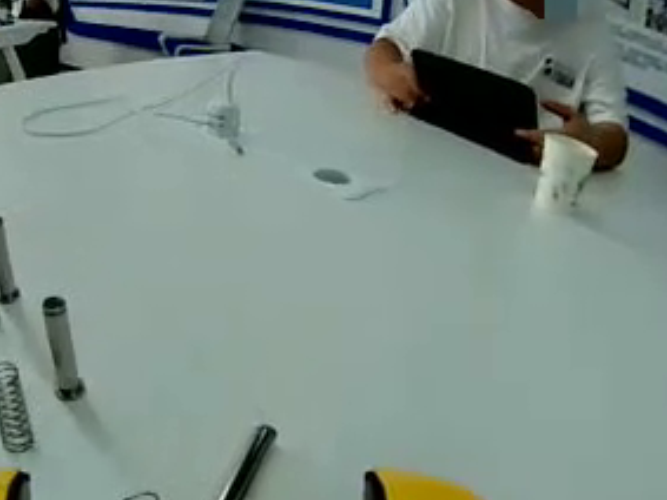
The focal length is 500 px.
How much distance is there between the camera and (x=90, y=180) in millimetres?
442

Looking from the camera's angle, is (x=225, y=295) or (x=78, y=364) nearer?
(x=78, y=364)

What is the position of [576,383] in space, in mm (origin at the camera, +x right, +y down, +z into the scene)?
(171, 88, 305)

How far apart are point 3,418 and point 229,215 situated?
264mm

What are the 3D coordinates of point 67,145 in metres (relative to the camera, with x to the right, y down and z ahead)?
(-0.310, -0.127, 0.518)

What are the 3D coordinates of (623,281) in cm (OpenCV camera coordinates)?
(30.2, 3.2, 44.8)

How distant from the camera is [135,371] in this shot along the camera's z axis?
24.7cm

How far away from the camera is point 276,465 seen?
216 mm

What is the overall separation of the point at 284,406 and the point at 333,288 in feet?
0.38

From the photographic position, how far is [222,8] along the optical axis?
259.8cm

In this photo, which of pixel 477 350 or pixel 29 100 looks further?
pixel 29 100

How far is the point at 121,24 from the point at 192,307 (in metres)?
3.95

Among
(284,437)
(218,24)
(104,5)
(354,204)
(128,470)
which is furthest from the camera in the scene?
(104,5)

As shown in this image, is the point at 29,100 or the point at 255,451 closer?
the point at 255,451

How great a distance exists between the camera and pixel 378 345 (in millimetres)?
306

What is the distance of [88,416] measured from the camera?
213 millimetres

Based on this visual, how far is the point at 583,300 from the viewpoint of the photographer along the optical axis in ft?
1.31

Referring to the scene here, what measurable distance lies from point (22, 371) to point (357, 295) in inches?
8.79

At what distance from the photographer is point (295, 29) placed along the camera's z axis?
2534mm

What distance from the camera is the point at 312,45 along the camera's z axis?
8.254 feet

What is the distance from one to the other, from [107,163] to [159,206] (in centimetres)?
12.1

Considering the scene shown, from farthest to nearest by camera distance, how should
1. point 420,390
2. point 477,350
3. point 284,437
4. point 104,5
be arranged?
point 104,5 > point 477,350 > point 420,390 > point 284,437

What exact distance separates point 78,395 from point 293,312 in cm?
14.5
